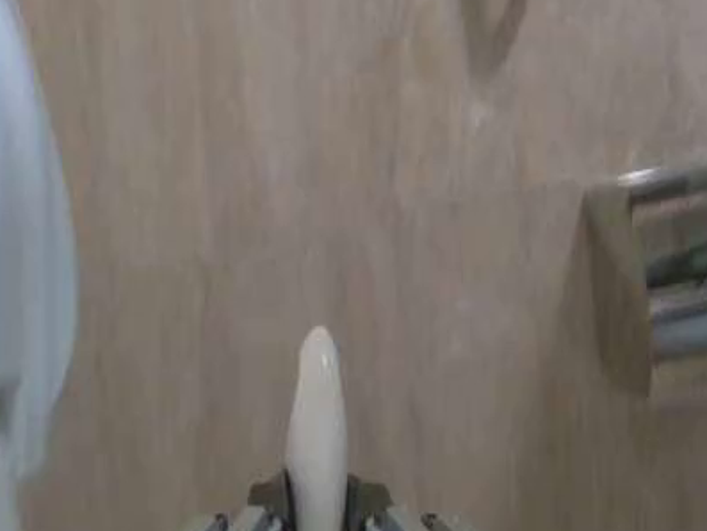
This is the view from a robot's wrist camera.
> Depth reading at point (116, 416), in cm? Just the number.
55.9
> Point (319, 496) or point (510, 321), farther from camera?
point (510, 321)
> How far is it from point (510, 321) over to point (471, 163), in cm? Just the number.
11.4
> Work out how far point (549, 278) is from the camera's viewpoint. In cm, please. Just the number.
54.3
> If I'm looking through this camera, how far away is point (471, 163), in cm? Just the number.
54.3
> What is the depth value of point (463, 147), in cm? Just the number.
54.3
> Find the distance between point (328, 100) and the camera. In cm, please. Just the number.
54.7
